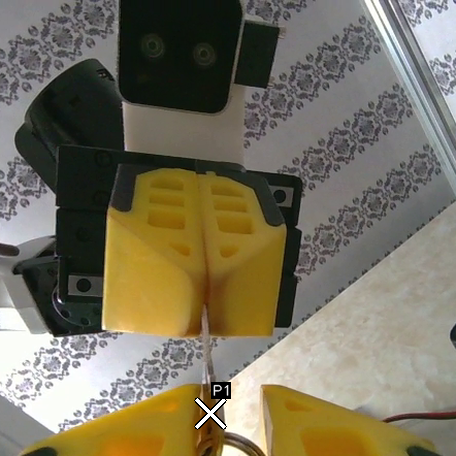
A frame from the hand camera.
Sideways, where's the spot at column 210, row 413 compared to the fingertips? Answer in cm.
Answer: 0.5 centimeters left.
